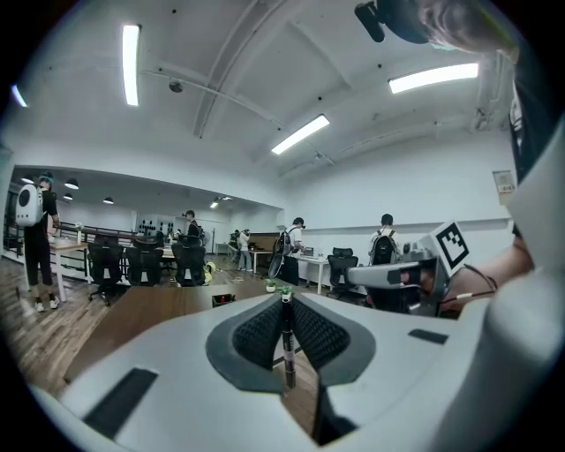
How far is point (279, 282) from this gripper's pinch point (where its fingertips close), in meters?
1.190

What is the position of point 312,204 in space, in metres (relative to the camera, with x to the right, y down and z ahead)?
(0.719, -0.581, 3.472)

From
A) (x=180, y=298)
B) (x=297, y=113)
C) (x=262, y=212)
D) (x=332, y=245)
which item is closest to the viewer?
(x=180, y=298)

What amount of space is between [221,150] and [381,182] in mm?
3734

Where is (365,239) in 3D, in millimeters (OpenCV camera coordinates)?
(1646, 280, 2494)

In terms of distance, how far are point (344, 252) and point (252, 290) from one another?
164.5 centimetres

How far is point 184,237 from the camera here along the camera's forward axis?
62.36 inches

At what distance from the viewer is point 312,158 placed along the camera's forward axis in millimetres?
3150

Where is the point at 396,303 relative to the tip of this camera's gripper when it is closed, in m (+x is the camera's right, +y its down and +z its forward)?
(0.159, 0.062, 0.037)

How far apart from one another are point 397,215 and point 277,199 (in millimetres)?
3072

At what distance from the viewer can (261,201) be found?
361.8 centimetres

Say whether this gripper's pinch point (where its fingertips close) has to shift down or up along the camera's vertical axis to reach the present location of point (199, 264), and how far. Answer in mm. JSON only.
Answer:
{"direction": "down", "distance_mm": 530}

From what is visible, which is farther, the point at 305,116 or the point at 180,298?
the point at 305,116

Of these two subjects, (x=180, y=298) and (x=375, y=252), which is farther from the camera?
(x=375, y=252)

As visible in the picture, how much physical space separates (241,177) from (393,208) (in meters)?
3.499

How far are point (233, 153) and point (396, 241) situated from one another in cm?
389.7

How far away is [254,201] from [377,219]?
2.927 metres

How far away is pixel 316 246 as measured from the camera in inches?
132.91

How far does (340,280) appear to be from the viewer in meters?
2.183

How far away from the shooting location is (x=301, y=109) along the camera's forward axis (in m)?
1.955

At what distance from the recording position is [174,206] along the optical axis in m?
4.056

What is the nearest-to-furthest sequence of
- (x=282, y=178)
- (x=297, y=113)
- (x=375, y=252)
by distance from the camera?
(x=375, y=252) < (x=297, y=113) < (x=282, y=178)

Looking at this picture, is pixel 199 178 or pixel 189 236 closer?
pixel 189 236

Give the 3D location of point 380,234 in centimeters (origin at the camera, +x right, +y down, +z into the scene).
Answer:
(129.1, 11.3, 158.5)

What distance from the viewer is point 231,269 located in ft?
14.554

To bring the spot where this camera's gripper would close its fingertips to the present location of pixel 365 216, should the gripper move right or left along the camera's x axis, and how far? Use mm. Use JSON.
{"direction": "right", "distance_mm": 1622}

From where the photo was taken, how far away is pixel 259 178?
11.790 ft
